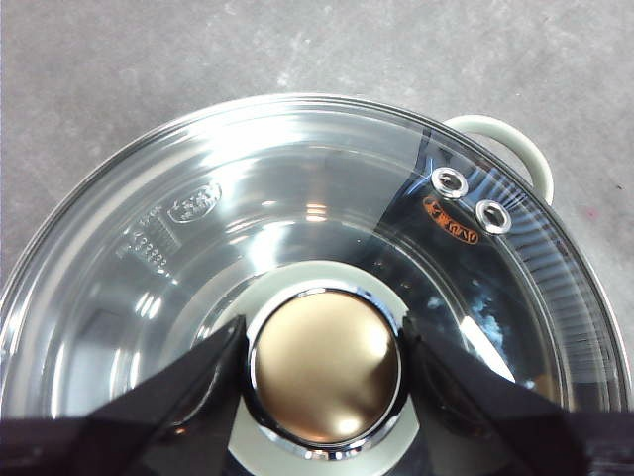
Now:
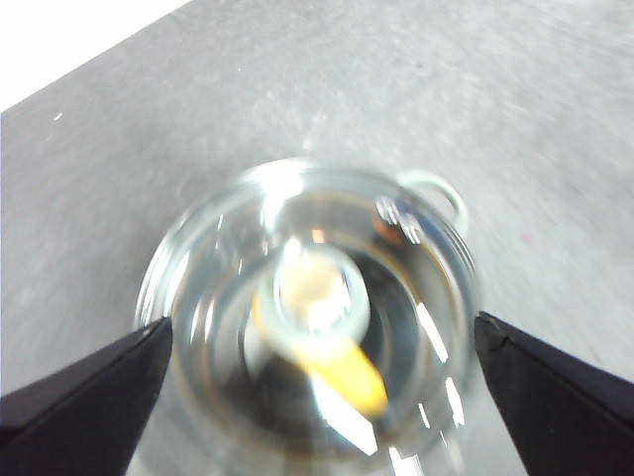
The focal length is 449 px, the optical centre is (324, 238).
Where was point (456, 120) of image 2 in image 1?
[487, 48]
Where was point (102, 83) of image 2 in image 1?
out of view
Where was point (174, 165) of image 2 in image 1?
[90, 109]
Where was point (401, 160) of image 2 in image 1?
[417, 103]
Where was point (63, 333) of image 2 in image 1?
out of view
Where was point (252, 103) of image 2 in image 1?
[203, 20]
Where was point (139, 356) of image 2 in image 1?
on the gripper
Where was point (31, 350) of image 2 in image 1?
out of view
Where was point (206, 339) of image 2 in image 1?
hidden
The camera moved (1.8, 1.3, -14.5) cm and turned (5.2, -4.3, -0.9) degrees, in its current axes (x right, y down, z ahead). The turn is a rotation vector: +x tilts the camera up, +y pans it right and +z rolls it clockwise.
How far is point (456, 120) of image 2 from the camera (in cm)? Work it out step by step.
Match in image 1: (487, 48)
Lens distortion: small
With the camera's turn undone = (487, 48) rotated by (-5.2, 4.3, 0.9) degrees = (523, 92)
Shift in x = 523 − 456 = 67 px
Pixels from centre = 523 − 324 = 199 px
Depth = (focal length × move right − pixels from centre × move ahead) ÷ shift = (449 × 1.8 − 199 × (-14.5)) ÷ 67 = (808.2 − (-2885.5)) ÷ 67 = 3693.7 ÷ 67 = 55.1 cm
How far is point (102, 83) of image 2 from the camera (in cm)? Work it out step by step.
Match in image 1: out of view, so can't triangulate
Depth ≈ 56.9 cm
